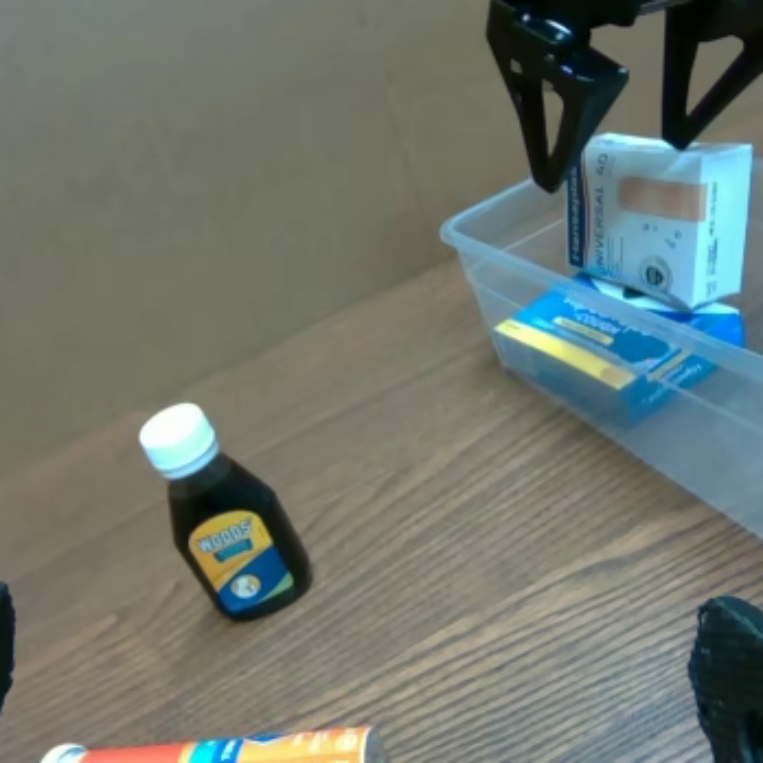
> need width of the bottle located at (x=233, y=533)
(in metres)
0.048 metres
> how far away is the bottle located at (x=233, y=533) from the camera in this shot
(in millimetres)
323 millimetres
